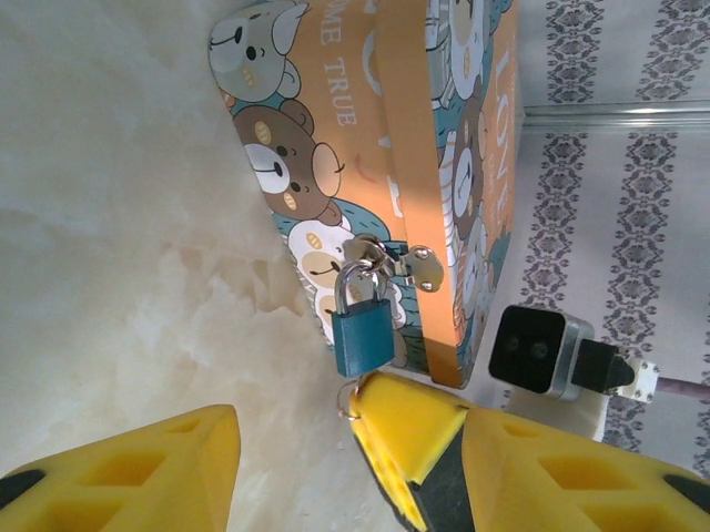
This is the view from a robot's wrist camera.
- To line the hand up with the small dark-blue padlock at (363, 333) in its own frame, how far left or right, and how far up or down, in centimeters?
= right 0.4 and down 2.0
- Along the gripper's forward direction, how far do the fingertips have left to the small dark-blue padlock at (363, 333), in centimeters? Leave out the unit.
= 6.6
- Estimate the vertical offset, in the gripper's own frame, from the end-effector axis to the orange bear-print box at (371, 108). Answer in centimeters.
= up 5.9
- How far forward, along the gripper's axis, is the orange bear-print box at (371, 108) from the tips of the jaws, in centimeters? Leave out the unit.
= 6.2
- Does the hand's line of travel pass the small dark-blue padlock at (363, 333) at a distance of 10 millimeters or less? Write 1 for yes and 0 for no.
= 0
